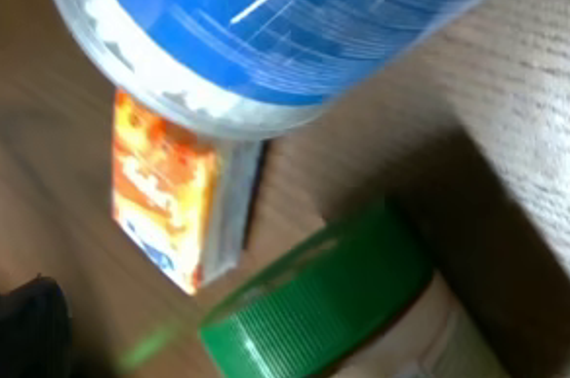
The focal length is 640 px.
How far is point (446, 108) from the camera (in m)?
0.178
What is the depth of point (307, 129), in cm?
21.3
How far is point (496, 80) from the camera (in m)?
0.166
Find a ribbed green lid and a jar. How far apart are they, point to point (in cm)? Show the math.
Ribbed green lid: pixel (313, 306), depth ≈ 15.5 cm
Jar: pixel (352, 355), depth ≈ 15.4 cm
Difference across the image ≈ 1.5 cm
Depth difference = 15.5 − 15.4 = 0.1 cm
Total distance = √(difference across the image² + depth difference²) = √(1.5² + 0.1²) = 1.5 cm
